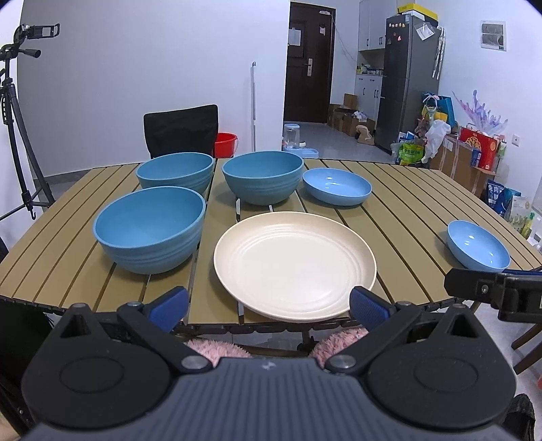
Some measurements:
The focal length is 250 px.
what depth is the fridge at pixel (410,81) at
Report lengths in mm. about 2147 mm
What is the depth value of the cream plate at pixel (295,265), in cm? about 31.8 cm
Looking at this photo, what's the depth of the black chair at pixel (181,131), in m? about 1.035 m
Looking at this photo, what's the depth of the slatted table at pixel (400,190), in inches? about 22.1 in
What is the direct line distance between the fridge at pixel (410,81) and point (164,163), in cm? about 282.9 cm
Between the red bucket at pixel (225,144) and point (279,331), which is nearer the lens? point (279,331)
